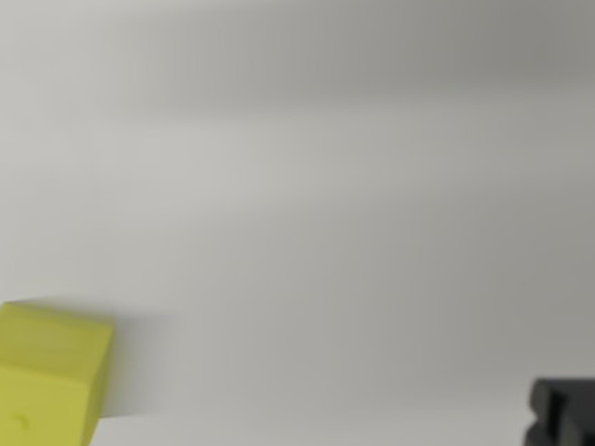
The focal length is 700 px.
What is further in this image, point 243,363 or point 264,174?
point 243,363

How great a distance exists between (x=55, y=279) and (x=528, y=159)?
222 millimetres

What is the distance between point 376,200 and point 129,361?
0.464ft

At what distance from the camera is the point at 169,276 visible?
0.33m

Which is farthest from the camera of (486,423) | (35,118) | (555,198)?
(486,423)

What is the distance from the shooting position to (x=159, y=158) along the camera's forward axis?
30.7 centimetres

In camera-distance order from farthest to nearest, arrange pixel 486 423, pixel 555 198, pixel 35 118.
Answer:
pixel 486 423
pixel 555 198
pixel 35 118

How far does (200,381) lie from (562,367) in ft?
0.57

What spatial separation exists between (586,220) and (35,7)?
0.26 metres

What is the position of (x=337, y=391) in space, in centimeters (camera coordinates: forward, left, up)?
(34.7, -1.9, -8.3)

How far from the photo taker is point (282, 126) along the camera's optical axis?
12.05 inches

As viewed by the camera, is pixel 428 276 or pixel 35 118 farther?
pixel 428 276

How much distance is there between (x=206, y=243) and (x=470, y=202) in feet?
0.40

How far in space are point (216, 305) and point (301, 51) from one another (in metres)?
0.12

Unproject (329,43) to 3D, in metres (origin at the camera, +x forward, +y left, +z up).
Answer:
(0.297, -0.013, 0.076)

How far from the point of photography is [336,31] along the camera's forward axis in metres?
0.29

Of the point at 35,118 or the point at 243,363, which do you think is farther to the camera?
the point at 243,363

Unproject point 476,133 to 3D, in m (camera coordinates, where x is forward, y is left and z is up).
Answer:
(0.312, -0.079, 0.040)

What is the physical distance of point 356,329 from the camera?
0.34 meters

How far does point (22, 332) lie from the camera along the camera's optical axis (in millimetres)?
305

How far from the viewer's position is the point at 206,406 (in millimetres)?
347

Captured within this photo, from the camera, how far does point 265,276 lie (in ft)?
1.07

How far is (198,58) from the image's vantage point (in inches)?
11.63
